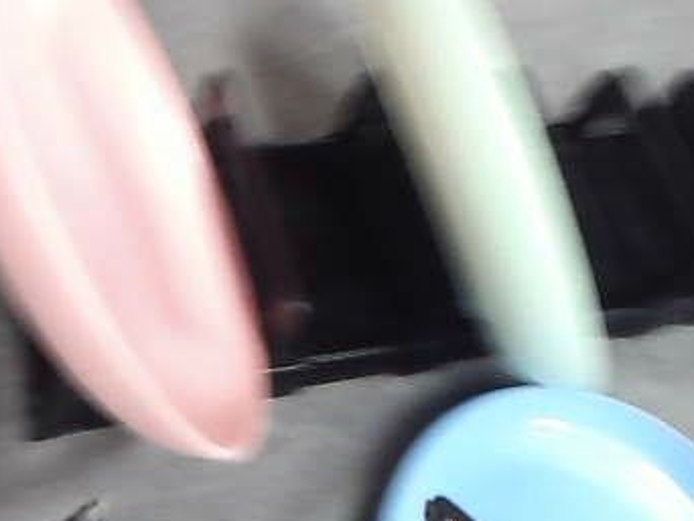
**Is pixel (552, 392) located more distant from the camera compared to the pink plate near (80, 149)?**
yes

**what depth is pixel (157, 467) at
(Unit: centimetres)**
Looks like 34.8 centimetres.

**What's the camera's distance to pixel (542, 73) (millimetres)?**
551 millimetres, roughly.

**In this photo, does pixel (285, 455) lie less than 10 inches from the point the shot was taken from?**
no

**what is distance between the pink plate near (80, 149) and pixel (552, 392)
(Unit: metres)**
I get 0.232 metres.

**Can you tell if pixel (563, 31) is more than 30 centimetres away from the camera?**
yes

